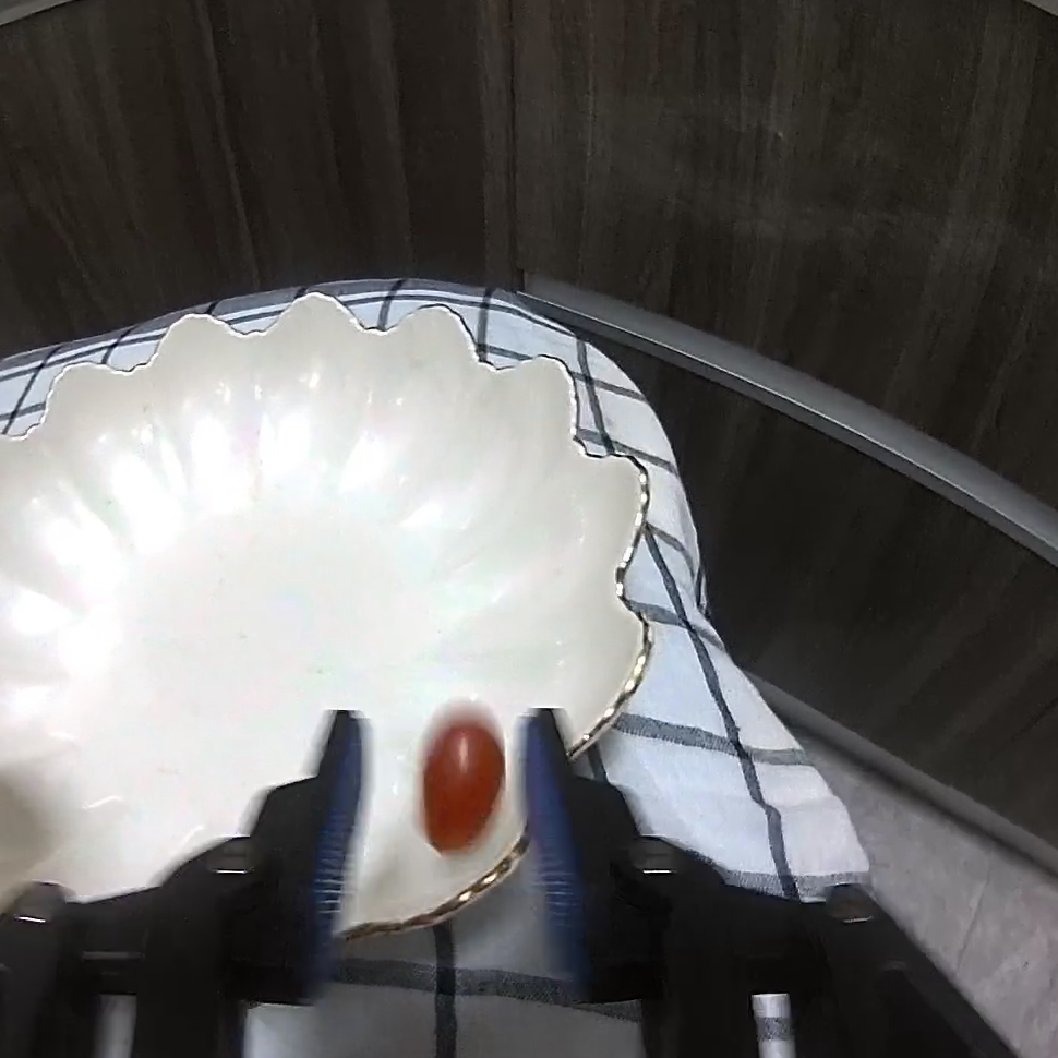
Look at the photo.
Query: Would you mind estimating how wide the small red oval fruit @ x=466, y=762 is?
Result: approx. 0.6 inches
Query: Guess how far the small red oval fruit @ x=466, y=762 is from the lens.
Result: approx. 5.2 inches
